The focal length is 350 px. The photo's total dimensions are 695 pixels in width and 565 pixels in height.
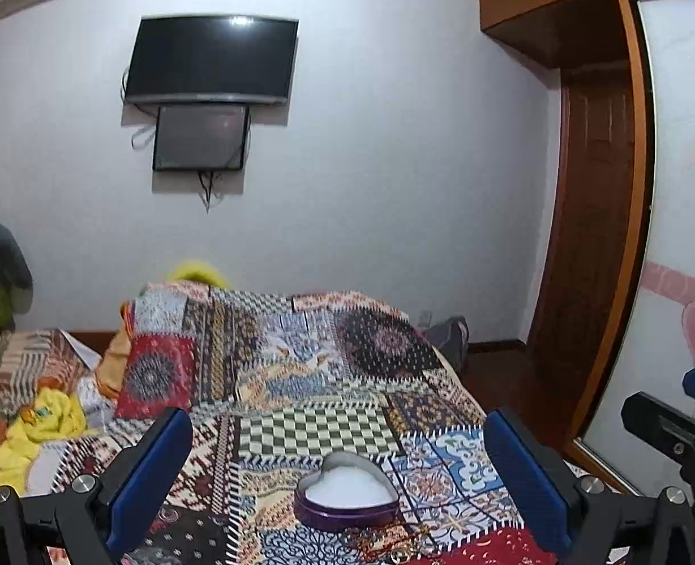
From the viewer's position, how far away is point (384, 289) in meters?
1.819

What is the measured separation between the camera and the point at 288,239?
1591mm

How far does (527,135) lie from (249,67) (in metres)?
1.663

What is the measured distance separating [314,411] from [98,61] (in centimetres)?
174.6

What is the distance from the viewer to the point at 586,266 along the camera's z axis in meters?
1.708

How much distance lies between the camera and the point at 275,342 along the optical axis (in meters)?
0.760

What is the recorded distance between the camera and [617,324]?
38.11 inches

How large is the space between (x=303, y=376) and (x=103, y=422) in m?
0.414

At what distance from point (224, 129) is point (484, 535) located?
1.516m

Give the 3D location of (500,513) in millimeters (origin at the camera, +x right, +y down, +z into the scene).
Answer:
(160, 232, 272)

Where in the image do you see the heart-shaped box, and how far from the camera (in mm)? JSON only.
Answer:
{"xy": [346, 499], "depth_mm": 291}

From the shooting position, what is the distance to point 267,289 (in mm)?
1622

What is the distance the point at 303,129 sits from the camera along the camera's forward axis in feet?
4.830

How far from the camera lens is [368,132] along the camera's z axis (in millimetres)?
1570

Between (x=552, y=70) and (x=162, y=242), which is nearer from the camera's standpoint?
(x=162, y=242)

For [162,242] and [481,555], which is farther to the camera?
[162,242]

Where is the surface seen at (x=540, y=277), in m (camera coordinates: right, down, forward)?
(1.297, -0.054, 2.089)

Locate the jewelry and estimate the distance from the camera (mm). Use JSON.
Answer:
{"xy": [391, 541], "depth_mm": 251}

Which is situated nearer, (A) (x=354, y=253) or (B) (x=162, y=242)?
(B) (x=162, y=242)
